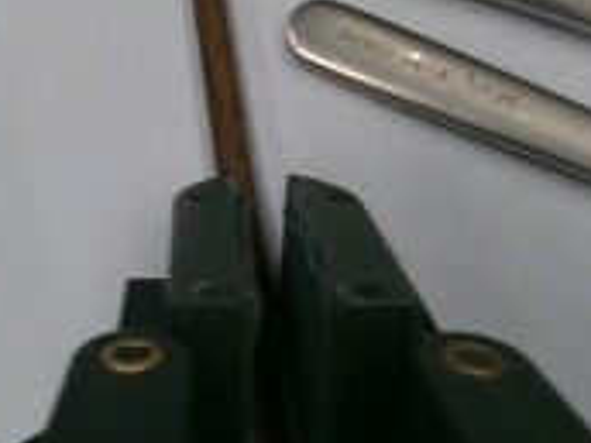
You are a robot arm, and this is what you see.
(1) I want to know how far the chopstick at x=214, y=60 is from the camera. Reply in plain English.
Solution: The chopstick at x=214, y=60 has a depth from the camera of 11.9 centimetres.
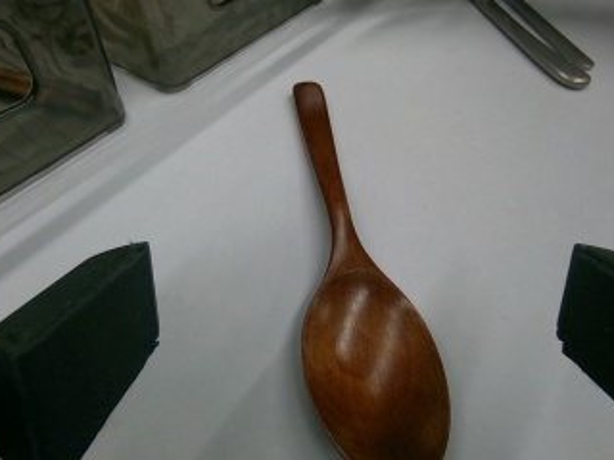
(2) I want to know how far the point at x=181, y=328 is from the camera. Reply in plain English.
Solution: The point at x=181, y=328 has a depth from the camera of 14.2 centimetres.
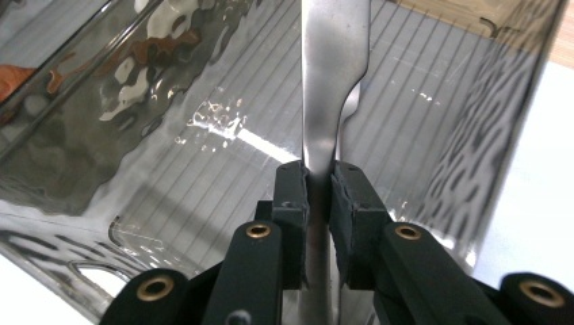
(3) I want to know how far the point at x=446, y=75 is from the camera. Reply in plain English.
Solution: The point at x=446, y=75 has a depth from the camera of 19.4 centimetres.
